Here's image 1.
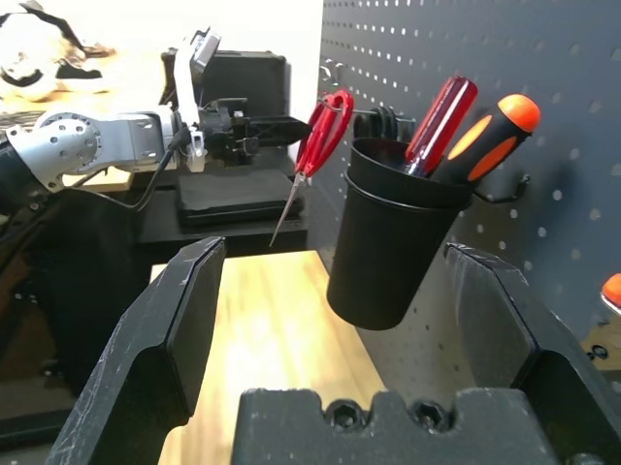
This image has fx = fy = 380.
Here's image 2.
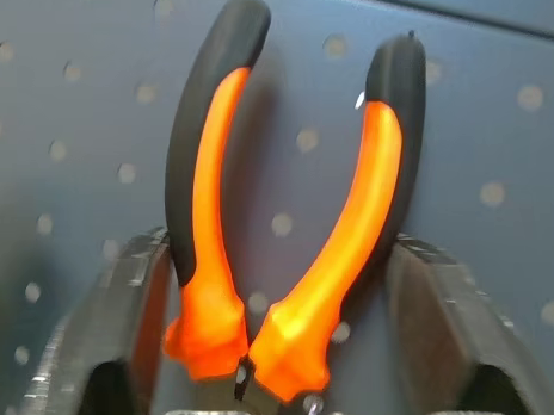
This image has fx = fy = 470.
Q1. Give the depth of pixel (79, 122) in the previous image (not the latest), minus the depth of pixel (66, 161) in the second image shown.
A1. 16.5 cm

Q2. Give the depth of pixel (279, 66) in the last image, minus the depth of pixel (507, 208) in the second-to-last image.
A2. -12.2 cm

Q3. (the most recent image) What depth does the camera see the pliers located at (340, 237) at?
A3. ~12.0 cm

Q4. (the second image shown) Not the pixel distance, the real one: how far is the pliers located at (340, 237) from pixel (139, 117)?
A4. ~7.1 cm

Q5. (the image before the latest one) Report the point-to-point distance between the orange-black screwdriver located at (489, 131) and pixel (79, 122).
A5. ~30.4 cm

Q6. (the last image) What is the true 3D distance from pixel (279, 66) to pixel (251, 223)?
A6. ~4.5 cm

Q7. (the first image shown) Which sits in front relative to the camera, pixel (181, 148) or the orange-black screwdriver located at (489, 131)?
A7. the orange-black screwdriver located at (489, 131)

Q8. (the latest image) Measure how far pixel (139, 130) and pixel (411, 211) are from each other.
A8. ~8.3 cm

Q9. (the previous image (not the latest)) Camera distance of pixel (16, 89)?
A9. ~109.9 cm

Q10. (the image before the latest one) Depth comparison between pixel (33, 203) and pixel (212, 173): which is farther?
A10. pixel (212, 173)

